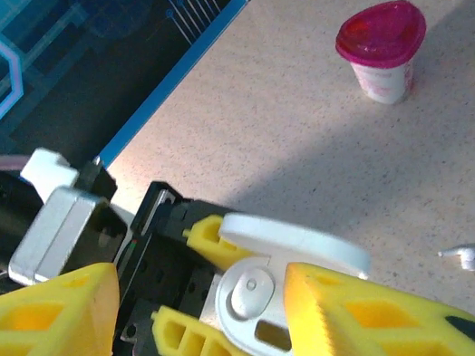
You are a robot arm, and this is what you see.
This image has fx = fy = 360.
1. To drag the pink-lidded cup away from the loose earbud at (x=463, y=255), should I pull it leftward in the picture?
yes
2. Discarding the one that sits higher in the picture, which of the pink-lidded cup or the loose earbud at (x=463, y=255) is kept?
the loose earbud
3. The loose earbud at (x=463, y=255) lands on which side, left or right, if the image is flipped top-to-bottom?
right
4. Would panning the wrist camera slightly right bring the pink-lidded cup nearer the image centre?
yes
